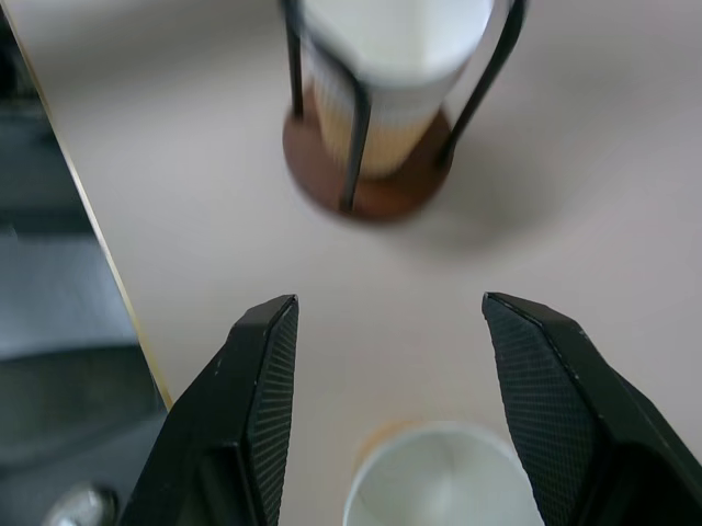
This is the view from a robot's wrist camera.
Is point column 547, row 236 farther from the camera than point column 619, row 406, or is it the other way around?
point column 547, row 236
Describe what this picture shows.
A black two-fingered gripper is over a pale tabletop with a white cup near its fingers and more cups in a holder with a brown round base and dark rods.
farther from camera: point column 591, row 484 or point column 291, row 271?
point column 291, row 271
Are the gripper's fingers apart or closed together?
Apart
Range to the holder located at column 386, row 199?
262 mm
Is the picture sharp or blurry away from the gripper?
Somewhat blurry
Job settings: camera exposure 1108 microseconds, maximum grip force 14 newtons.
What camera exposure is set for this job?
1108 microseconds
